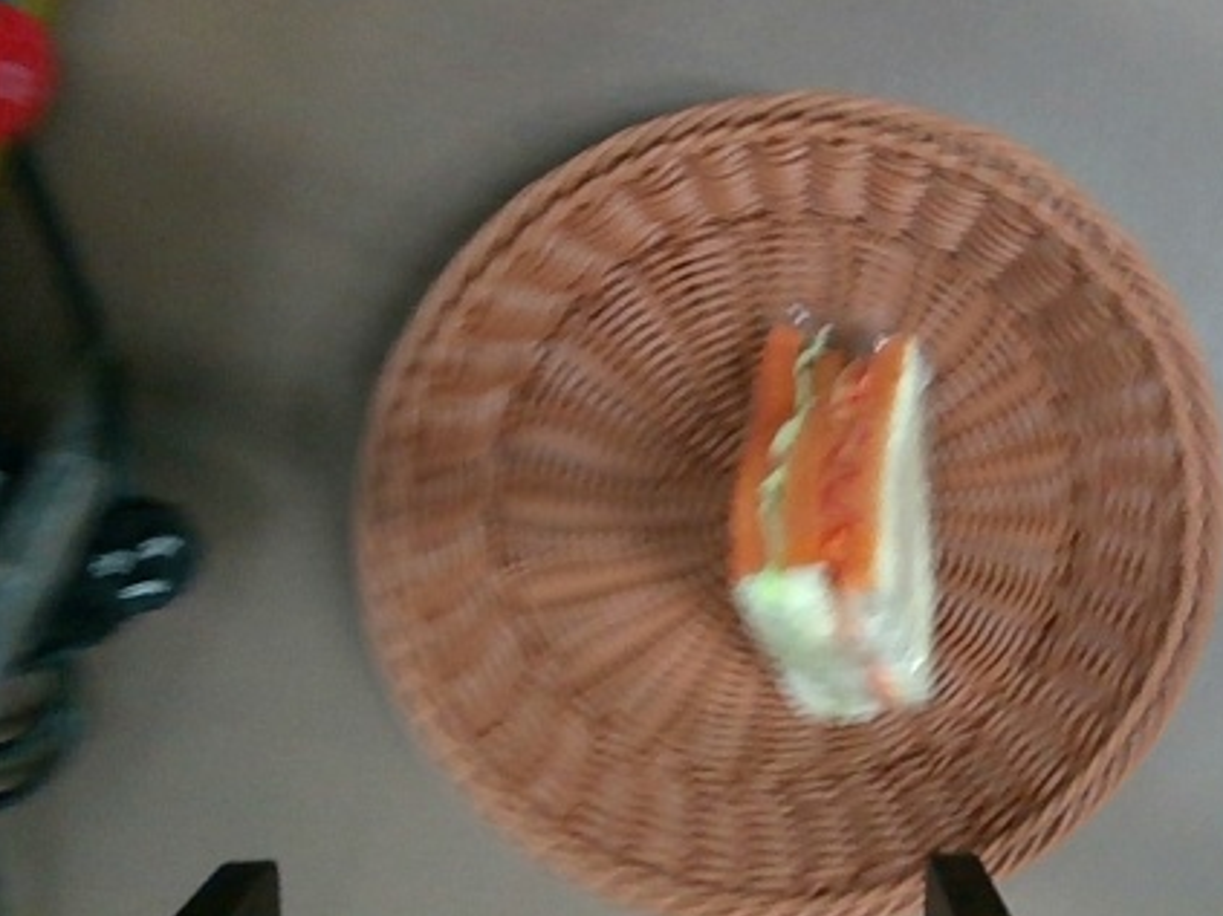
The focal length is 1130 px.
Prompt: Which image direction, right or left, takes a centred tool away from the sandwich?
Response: left

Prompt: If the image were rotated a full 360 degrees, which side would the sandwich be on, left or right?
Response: right

